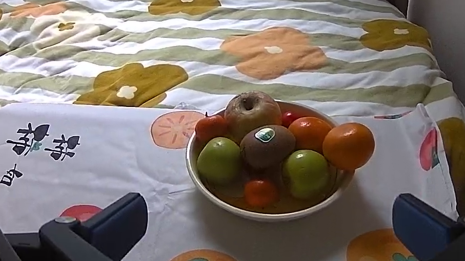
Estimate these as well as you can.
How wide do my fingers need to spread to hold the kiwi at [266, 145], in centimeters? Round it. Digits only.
6

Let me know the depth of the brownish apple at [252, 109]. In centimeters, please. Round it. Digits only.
47

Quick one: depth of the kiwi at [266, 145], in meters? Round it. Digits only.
0.41

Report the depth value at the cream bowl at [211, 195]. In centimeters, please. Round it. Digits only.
39

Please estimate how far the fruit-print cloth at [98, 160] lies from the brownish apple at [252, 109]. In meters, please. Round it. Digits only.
0.22

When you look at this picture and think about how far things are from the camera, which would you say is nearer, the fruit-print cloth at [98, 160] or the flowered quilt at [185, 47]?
fruit-print cloth

